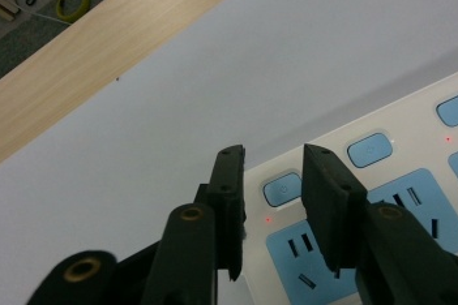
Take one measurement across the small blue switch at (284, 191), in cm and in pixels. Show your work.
Actual size ~ 1.2 cm
Edges: (278, 178), (288, 201)
Apparent size = sqrt((288 - 278)**2 + (201 - 178)**2) = 25 px
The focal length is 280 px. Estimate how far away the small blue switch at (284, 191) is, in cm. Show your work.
Depth = focal length * actual size / apparent size = 280 * 1.2 / 25 = 13.4 cm
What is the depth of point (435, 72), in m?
0.16
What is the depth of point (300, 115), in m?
0.17
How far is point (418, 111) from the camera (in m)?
0.12
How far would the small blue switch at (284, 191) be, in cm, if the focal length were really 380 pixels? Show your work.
Depth = focal length * actual size / apparent size = 380 * 1.2 / 25 = 18.2 cm
